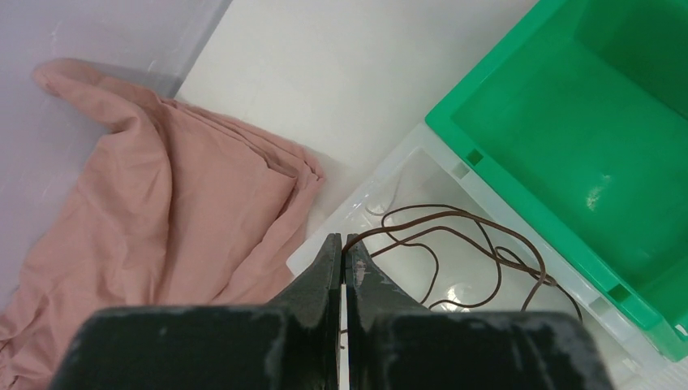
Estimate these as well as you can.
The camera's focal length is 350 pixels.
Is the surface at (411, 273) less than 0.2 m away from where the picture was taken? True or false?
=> false
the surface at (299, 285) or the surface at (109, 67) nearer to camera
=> surface at (299, 285)
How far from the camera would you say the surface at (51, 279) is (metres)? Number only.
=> 0.39
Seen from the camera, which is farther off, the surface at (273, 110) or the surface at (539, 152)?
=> surface at (273, 110)
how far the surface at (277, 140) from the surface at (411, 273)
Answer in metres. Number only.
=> 0.16
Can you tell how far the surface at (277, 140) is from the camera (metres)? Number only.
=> 0.31
